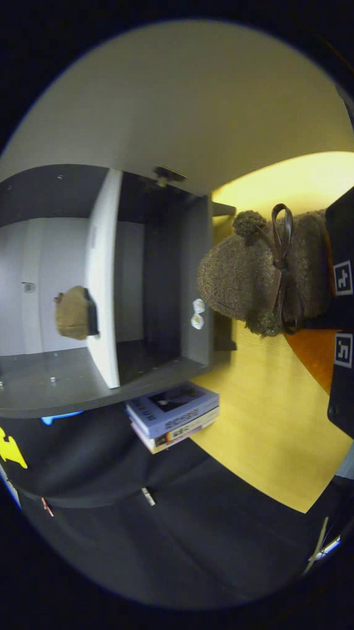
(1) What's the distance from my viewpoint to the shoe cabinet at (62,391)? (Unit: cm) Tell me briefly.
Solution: 24.1 cm from the camera.
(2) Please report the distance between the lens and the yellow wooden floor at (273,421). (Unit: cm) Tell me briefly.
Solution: Estimated at 33.1 cm.
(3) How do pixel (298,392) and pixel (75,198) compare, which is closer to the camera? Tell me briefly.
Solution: Pixel (298,392), I think.
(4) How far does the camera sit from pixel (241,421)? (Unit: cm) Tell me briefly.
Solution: About 41.7 cm from the camera.
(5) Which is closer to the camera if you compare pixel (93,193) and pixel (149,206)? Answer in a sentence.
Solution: Pixel (93,193) is the nearer one.
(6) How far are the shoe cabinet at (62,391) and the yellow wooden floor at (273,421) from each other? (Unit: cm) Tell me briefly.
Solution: Straight line: 44.3 cm.
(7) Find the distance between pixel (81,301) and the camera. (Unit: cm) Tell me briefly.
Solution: 28.2 cm or so.
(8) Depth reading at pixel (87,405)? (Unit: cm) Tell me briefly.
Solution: 22.5 cm.
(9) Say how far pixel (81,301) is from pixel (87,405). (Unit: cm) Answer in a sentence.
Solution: My estimate is 15.2 cm.
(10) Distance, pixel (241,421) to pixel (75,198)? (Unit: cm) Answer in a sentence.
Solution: I'd say 66.4 cm.
